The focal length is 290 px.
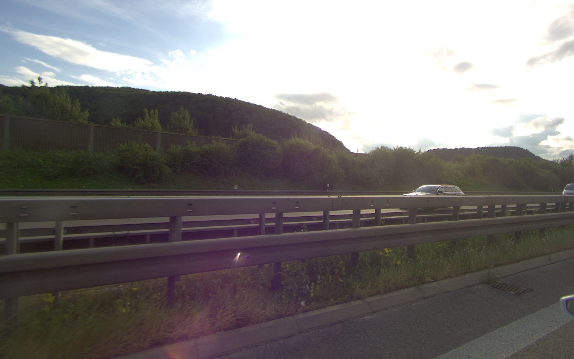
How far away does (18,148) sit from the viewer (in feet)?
65.2

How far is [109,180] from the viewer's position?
2074 centimetres

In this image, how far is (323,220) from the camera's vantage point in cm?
549

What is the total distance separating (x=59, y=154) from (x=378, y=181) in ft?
95.4

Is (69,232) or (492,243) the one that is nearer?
(69,232)

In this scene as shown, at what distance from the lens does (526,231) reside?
294 inches

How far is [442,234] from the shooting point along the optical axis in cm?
505

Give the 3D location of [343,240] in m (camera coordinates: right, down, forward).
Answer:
(0.75, 0.77, 4.00)

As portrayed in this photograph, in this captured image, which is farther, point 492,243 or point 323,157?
point 323,157

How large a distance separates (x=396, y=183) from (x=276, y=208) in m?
36.0

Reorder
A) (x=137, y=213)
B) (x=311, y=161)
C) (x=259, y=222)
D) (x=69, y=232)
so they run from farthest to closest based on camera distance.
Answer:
(x=311, y=161), (x=259, y=222), (x=69, y=232), (x=137, y=213)

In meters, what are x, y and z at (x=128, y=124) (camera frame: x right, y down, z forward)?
(-15.73, -5.42, 28.83)

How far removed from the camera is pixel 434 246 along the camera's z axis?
565 cm

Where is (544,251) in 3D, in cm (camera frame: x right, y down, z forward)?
(546, 143, 629)

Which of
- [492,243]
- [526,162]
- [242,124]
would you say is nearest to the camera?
[492,243]

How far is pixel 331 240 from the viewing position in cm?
394

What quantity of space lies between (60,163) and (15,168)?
2378mm

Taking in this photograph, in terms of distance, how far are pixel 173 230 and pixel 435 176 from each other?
40353 mm

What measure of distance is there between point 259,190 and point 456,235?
711 inches

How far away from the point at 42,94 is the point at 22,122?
3.44m

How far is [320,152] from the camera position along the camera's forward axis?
1196 inches

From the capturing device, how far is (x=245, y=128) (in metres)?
34.0

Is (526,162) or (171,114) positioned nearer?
(171,114)
